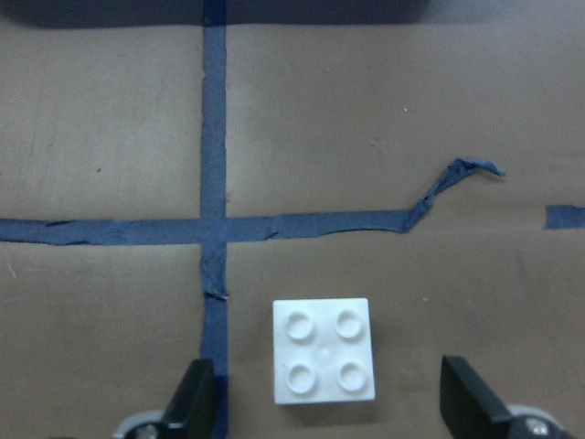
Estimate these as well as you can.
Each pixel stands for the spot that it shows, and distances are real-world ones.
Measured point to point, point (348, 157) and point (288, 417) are 4 in apart.
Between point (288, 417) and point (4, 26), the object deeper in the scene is point (4, 26).
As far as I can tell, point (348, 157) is 7 in from the camera.
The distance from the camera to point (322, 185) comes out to 7 in.
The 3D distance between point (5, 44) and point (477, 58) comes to 8 in.
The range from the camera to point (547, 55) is 8 in.
